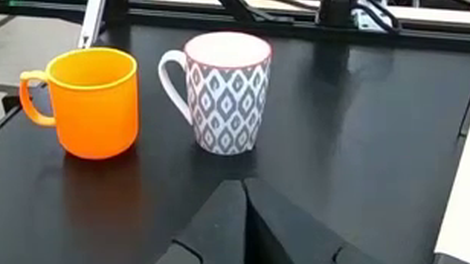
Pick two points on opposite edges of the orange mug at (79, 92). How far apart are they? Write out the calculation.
Actual span ≈ 10.5 cm
Edge pixels: (79, 51), (79, 156)
Span in pixels = 156 - 51 = 105 px
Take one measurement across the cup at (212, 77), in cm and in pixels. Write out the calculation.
Actual span ≈ 11.6 cm
Edge pixels: (205, 148), (218, 33)
Span in pixels = sqrt((218 - 205)^2 + (148 - 33)^2) = 116 px
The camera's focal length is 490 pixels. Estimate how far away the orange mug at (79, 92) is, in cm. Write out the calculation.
Distance from the camera = focal length * actual span / span in pixels = 490 * 10.5 / 105 = 49.0 cm
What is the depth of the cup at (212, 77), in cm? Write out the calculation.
Distance from the camera = focal length * actual span / span in pixels = 490 * 11.6 / 116 = 49.0 cm
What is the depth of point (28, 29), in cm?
301.7
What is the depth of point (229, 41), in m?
0.482
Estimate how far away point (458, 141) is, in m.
0.511
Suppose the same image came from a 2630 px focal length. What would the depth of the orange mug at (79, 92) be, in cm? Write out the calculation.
Distance from the camera = focal length * actual span / span in pixels = 2630 * 10.5 / 105 = 263.0 cm
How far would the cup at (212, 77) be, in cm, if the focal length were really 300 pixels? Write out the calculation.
Distance from the camera = focal length * actual span / span in pixels = 300 * 11.6 / 116 = 30.0 cm
